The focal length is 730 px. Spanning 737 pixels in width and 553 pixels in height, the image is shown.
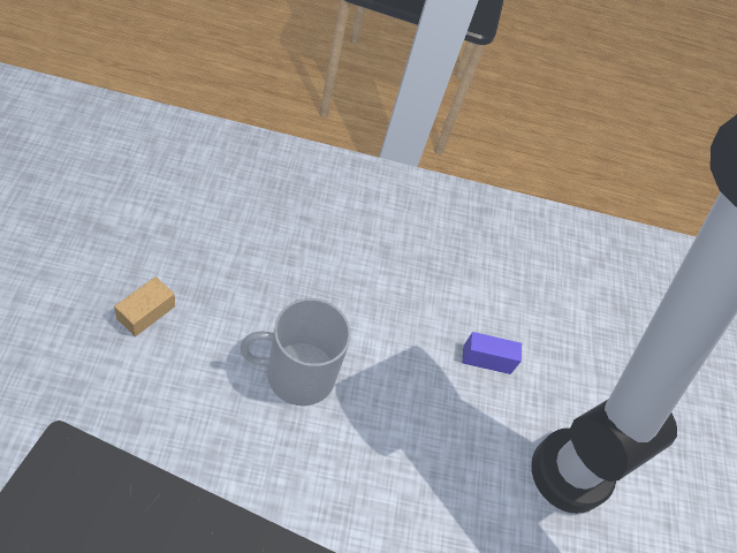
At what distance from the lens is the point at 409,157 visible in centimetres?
207.3

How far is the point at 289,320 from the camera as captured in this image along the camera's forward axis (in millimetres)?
890

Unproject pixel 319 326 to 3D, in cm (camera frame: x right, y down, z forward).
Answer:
(-6.1, 6.3, 91.5)

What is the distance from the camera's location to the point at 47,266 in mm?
953

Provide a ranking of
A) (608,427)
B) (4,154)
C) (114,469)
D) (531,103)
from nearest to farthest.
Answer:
1. (608,427)
2. (114,469)
3. (4,154)
4. (531,103)

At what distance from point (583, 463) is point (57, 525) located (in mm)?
589

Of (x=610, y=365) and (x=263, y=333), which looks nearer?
(x=263, y=333)

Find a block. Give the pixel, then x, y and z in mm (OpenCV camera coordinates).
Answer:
(492, 353), at (163, 101, 961)

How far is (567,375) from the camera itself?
101.3cm

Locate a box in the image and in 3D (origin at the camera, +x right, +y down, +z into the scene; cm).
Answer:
(145,305), at (-27.8, 3.7, 91.1)

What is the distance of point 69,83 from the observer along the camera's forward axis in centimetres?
112.8

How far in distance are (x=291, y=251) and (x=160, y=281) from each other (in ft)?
0.633

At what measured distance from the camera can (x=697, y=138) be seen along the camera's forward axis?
258.1cm

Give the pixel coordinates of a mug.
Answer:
(306, 342)

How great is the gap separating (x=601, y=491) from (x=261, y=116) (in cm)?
166.7

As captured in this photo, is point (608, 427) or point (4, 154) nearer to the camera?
point (608, 427)

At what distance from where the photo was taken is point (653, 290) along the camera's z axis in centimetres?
112.4

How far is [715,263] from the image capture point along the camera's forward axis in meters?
0.591

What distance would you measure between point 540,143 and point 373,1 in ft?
2.618

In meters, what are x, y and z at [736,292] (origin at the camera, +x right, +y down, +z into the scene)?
(0.302, 0.013, 0.602)
